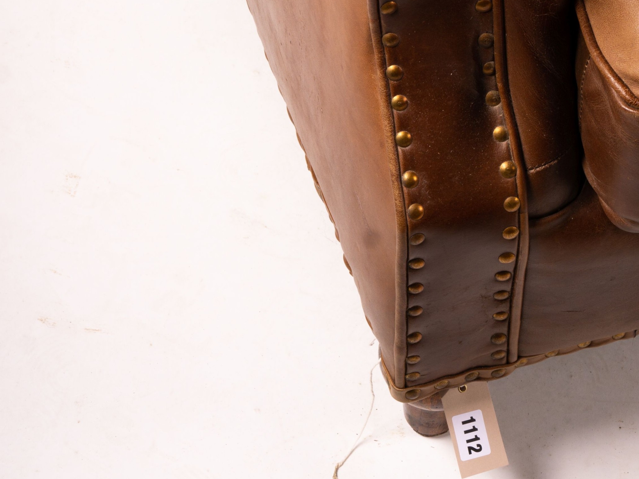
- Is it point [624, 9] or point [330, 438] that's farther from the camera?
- point [330, 438]
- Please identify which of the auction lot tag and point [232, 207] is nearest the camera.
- the auction lot tag
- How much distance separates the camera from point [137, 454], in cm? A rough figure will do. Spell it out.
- one hundred thirty-eight centimetres
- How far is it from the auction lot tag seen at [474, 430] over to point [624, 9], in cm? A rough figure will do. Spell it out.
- forty-one centimetres
